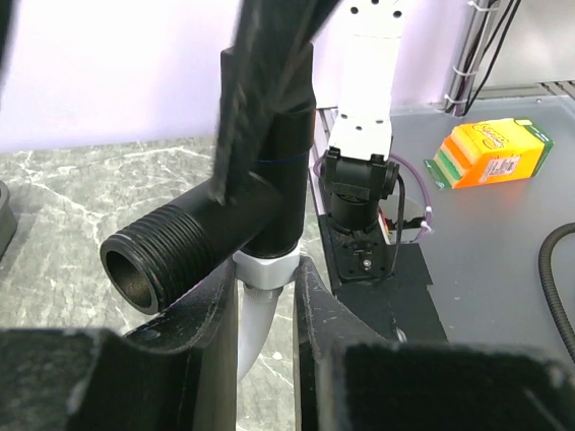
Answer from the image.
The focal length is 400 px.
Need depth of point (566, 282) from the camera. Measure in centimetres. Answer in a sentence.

Point (566, 282) appears at a camera distance of 48.5 centimetres.

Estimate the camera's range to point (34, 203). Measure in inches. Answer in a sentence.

Point (34, 203) has a depth from the camera of 24.2 inches.

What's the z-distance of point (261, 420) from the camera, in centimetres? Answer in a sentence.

The distance from the camera to point (261, 420) is 6.2 centimetres.

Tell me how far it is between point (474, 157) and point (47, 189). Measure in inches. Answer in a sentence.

The distance separating point (474, 157) and point (47, 189) is roughly 26.0 inches.

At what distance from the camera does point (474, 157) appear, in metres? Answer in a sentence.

The depth of point (474, 157) is 0.565 metres.

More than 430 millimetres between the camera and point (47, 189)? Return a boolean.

true

